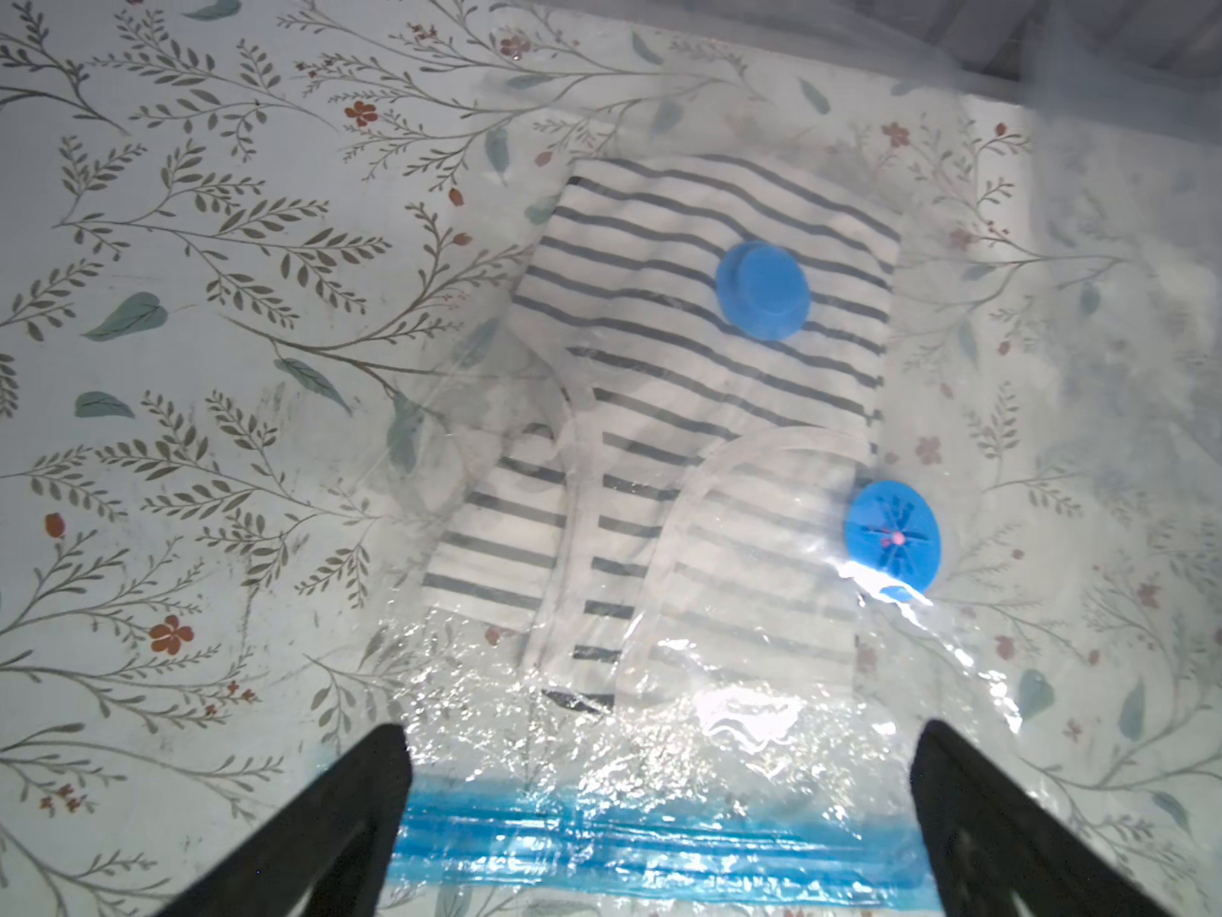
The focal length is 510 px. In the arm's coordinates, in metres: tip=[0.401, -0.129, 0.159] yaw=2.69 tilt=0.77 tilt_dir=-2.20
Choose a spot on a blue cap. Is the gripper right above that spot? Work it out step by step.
Blue cap: at (762, 288)
Going straight down, the gripper lands at: (605, 670)
Gap right in the image ≈ 0.079 m
Gap up in the image ≈ 0.179 m
Image right, in the arm's axes = (cos(yaw), sin(yaw)) = (cos(2.69), sin(2.69)) = (-0.900, 0.436)
Image up, in the arm's axes = (-sin(yaw), cos(yaw)) = (-0.436, -0.900)
Move = gap right × image right + gap up × image up = 0.079 × (-0.900, 0.436) + 0.179 × (-0.436, -0.900) = (-0.149, -0.127) m
Target = tip + move = (0.401, -0.129) + (-0.149, -0.127) = (0.252, -0.256) m
Length of the move = √((-0.149)² + (-0.127)²) = 0.196 m
Lined up (within 0.02 m)? 0.196 ≥ 0.02, so no
